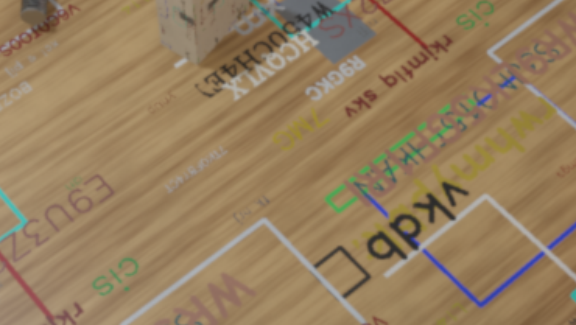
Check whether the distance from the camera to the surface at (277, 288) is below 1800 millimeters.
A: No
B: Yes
B
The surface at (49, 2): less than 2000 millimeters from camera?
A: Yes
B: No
A
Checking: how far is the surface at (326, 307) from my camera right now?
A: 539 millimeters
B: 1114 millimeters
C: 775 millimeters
C
